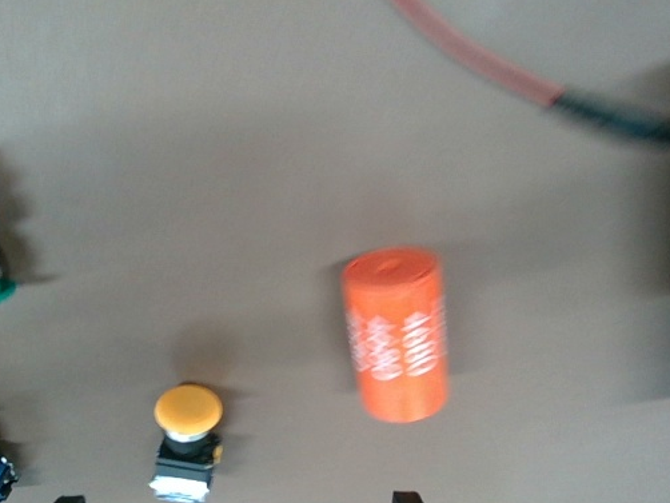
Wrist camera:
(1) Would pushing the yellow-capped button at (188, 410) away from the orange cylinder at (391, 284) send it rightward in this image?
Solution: no
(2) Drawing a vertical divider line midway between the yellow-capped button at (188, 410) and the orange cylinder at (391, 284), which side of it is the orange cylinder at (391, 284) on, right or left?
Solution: right
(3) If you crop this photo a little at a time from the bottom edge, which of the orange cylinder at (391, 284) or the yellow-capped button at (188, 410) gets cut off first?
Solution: the yellow-capped button
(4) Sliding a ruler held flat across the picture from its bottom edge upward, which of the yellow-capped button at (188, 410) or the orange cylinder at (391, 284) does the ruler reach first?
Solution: the yellow-capped button
